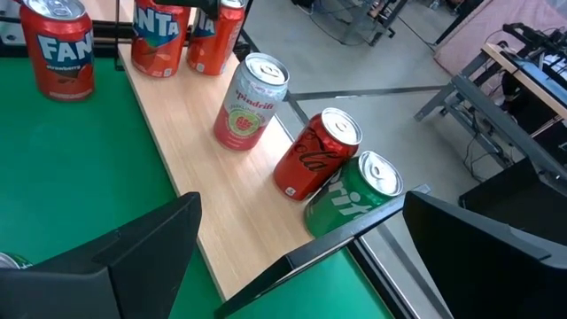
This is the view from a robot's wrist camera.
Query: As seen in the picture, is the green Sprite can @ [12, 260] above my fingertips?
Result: No
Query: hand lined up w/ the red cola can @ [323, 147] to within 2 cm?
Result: No
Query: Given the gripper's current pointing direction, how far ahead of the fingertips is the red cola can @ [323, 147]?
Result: Roughly 20.3 cm
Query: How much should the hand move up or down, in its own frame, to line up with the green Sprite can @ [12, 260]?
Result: Down by 6.3 cm
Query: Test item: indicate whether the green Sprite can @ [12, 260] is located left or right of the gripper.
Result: Left
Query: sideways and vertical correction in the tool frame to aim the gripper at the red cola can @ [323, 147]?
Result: Right by 3.6 cm and down by 4.6 cm
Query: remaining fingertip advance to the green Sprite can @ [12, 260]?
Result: Roughly 4.1 cm
